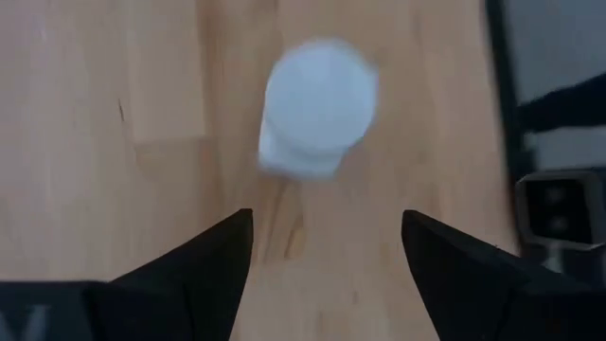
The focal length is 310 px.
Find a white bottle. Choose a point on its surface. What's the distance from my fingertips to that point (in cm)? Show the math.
Where the fingertips would meet: pixel (333, 227), depth: about 11.0 cm
White bottle: pixel (323, 83), depth: about 10.6 cm
Forward = object depth - fingertip depth = 10.6 - 11.0 = -0.4 cm
Right of the fingertips: about -0.4 cm
Down from the fingertips: about -5.0 cm
Total distance = sqrt(forward^2 + right^2 + down^2) = sqrt((-0.4)^2 + (-0.4)^2 + (-5.0)^2) = 5.0 cm
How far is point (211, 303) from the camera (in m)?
0.07
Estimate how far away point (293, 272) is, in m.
0.19
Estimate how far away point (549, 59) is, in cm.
23.3
